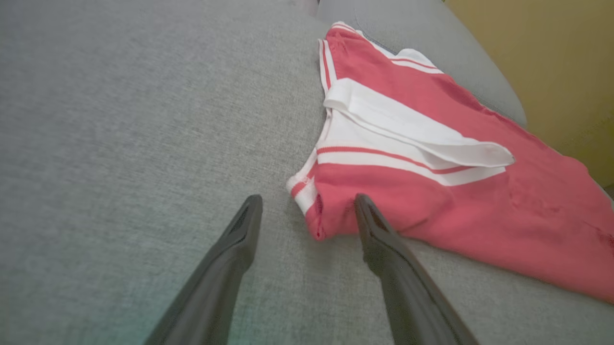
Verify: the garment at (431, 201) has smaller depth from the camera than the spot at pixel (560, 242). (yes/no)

yes

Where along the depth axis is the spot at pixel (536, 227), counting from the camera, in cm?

17.7 cm

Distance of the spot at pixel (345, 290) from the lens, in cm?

10.9 cm

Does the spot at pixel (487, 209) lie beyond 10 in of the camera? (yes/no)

no

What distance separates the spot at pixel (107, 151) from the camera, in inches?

3.9 in

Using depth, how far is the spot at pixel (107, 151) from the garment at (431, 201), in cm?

16.3 cm

